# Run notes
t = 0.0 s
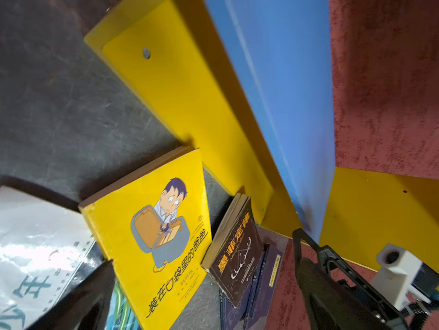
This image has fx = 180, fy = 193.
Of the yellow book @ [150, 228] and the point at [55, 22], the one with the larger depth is the yellow book @ [150, 228].
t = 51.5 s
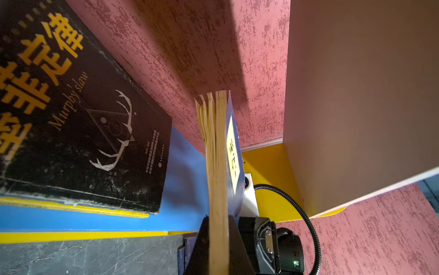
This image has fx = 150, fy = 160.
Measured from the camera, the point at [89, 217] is 15.4 cm away.
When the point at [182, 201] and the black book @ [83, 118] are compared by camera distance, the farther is the point at [182, 201].
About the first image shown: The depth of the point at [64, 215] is 15.2 cm.
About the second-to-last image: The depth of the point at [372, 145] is 61.5 cm.
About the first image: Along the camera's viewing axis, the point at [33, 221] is 13.6 cm out.
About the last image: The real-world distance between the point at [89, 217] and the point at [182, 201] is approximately 19.6 cm.
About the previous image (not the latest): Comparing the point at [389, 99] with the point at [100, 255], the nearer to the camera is the point at [100, 255].
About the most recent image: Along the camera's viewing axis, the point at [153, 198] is 20.3 cm out.
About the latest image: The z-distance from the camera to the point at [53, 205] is 12.0 cm.
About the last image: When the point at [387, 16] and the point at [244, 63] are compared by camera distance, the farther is the point at [244, 63].
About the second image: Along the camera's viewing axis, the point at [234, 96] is 51.3 cm out.
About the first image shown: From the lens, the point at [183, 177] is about 24.2 cm away.
